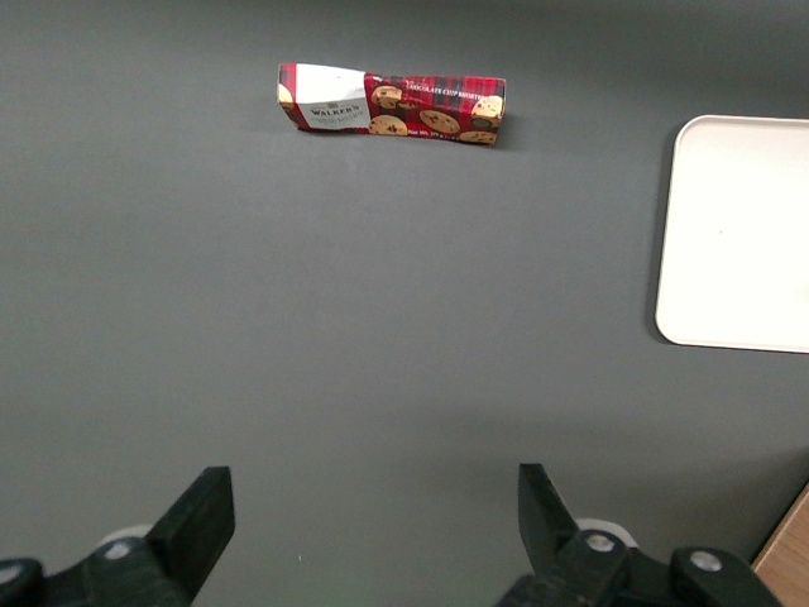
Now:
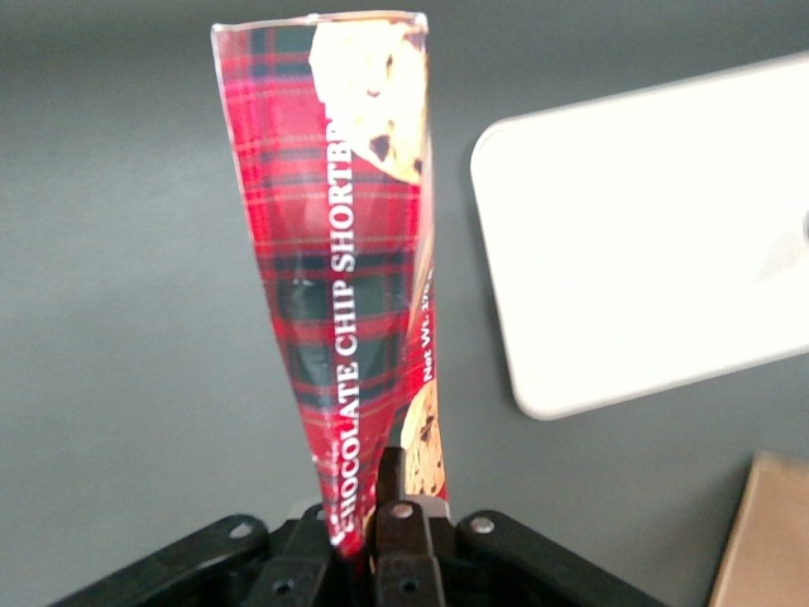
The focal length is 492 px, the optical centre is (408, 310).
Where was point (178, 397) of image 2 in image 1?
[417, 242]
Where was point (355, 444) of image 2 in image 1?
moved
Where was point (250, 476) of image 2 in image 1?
[445, 315]
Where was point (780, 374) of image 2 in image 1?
out of view
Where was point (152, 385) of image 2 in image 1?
[404, 227]
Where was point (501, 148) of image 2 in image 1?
[702, 135]
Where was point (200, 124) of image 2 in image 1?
[499, 62]
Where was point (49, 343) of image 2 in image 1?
[350, 178]
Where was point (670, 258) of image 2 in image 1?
out of view
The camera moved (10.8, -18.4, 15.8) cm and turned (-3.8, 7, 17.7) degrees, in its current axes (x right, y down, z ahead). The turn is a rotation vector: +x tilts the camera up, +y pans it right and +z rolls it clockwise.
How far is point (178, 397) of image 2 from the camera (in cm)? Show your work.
Match in image 1: (417, 242)
Lens distortion: small
Corrected for the turn = (417, 242) rotated by (3.8, -7, -17.7) degrees = (331, 218)
Shift in y = 218 - 397 = -179 px
Pixels from centre = 218 - 310 = -92 px
Depth = (focal length * move down - pixels from centre * move ahead) / shift = (492 * (-18.4) - (-92) * 15.8) / (-179) = (-9052.8 - (-1453.6)) / (-179) = -7599.2 / (-179) = 42.5 cm
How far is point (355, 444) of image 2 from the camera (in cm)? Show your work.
Match in image 1: it moved, so can't triangulate
Depth by eye ≈ 9.9 cm
